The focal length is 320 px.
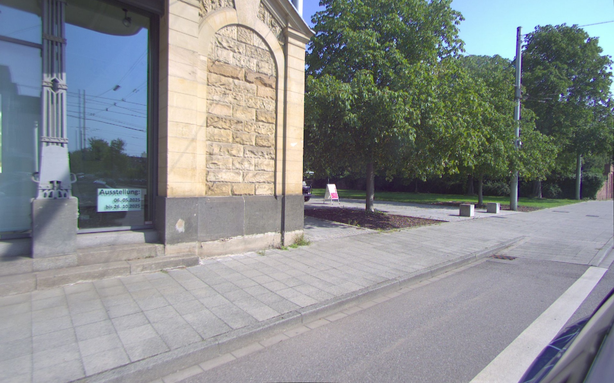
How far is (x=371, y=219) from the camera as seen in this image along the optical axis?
10.9 meters

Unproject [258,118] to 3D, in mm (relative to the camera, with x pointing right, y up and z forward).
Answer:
(-867, 1322, 6261)

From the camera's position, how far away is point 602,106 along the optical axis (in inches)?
1021

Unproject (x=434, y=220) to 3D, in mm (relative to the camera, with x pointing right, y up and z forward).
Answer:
(4981, -1175, 12028)

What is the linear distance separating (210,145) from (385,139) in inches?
295

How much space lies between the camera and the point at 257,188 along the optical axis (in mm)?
6295

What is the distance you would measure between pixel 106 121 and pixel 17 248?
17.8ft

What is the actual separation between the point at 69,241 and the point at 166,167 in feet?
5.37

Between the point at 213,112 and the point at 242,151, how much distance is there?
0.88 metres

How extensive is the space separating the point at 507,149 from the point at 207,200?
1751cm

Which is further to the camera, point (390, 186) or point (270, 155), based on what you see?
point (390, 186)

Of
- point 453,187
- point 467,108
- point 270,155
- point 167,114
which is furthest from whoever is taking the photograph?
point 453,187

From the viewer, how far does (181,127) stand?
5.18 m

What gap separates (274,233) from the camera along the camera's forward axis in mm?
6512

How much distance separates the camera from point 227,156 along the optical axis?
19.2ft

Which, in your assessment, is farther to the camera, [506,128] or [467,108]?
[506,128]

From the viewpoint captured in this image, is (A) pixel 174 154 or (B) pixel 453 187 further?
(B) pixel 453 187

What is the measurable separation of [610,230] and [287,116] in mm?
11253

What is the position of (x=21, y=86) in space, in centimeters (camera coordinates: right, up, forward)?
(-396, 137, 446)

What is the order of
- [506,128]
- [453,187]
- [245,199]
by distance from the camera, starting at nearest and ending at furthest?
[245,199], [506,128], [453,187]

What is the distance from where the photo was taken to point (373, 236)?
7944 mm

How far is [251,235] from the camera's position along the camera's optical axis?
6.14m

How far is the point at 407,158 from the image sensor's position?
11535 millimetres
